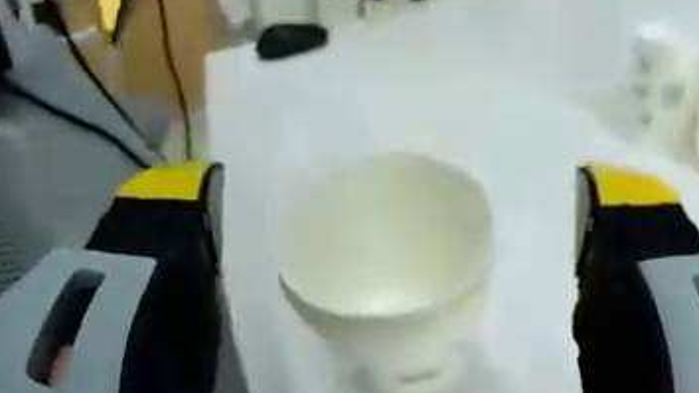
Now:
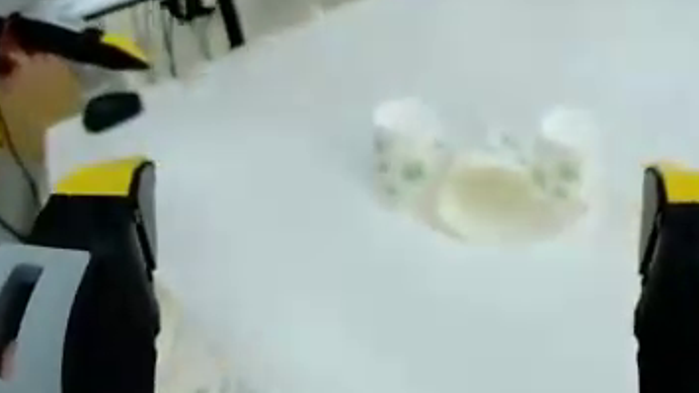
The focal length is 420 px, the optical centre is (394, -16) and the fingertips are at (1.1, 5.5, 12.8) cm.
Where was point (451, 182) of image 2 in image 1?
out of view
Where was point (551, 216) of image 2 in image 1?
out of view
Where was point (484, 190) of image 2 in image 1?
out of view
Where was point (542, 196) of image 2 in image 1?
out of view
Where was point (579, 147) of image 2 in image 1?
out of view
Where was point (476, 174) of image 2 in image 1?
out of view
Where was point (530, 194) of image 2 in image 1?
out of view
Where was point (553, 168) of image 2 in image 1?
out of view
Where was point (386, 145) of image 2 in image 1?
[650, 63]
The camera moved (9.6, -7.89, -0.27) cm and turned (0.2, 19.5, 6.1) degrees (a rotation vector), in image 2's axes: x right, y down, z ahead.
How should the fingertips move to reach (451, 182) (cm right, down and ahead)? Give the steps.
Match in image 1: out of view, so can't triangulate
Depth ≈ 27.2 cm
Right of the camera ≈ 4.0 cm
Down from the camera ≈ 14.0 cm
Offset = (right, down, depth) - fingertips = (4.0, 14.0, 27.2) - (1.1, 5.5, 12.8) = (2.9, 8.5, 14.4) cm
If I closed now, would that point be between the fingertips? no
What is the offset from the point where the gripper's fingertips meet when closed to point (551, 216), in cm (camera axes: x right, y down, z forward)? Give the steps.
Match in image 1: out of view, so can't triangulate
Depth ≈ 25.6 cm
Right of the camera ≈ 11.4 cm
Down from the camera ≈ 16.8 cm
Offset = (right, down, depth) - fingertips = (11.4, 16.8, 25.6) - (1.1, 5.5, 12.8) = (10.3, 11.3, 12.8) cm
If I closed now, would that point be between the fingertips? no
